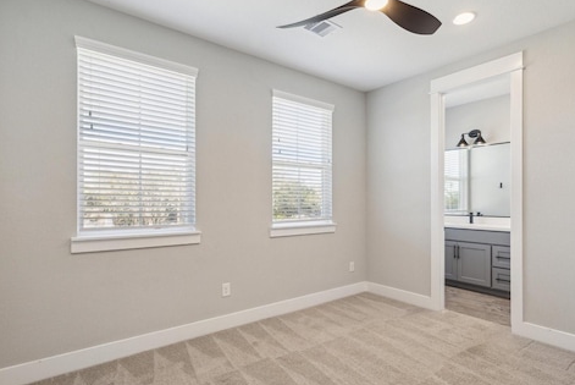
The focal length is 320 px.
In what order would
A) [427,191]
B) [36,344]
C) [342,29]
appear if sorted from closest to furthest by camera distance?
[36,344]
[342,29]
[427,191]

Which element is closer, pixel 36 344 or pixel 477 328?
pixel 36 344

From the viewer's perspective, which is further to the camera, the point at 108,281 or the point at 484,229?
the point at 484,229

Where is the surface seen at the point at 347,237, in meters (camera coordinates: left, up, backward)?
(-0.78, -0.58, -4.03)

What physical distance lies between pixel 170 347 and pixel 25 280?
1.13 metres

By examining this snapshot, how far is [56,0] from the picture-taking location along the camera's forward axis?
2349mm

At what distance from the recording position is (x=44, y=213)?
7.43 ft

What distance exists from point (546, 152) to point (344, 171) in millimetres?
2053

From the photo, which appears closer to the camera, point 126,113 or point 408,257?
point 126,113

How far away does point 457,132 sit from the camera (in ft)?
16.3

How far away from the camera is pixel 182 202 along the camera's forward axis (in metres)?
2.86

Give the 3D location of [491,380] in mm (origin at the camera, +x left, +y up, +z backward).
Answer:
(-1358, -1251, -2022)

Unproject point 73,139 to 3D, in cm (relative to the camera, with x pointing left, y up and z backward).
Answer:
(151, 37, -238)

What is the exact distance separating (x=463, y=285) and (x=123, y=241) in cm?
419

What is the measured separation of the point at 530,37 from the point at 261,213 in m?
2.93

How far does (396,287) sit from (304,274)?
119 cm

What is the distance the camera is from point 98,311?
2.42 m

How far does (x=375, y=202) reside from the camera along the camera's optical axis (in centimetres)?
412

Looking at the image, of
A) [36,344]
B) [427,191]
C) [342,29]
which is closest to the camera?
[36,344]

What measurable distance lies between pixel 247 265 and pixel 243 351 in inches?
32.6

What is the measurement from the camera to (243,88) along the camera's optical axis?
3190mm

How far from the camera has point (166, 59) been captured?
277 cm

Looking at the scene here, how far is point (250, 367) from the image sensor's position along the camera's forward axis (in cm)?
230
